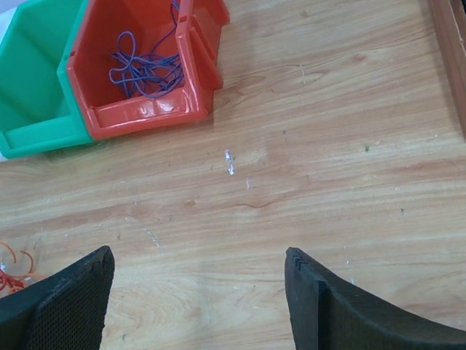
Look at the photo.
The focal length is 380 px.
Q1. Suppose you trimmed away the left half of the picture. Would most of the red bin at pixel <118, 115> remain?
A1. no

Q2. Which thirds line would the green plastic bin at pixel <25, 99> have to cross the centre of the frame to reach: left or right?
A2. right

